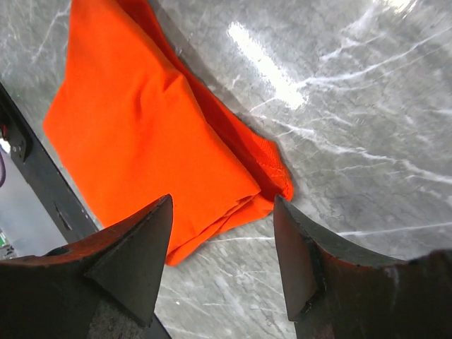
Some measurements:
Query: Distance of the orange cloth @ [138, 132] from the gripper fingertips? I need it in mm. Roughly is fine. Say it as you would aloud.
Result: one hundred twenty-two millimetres
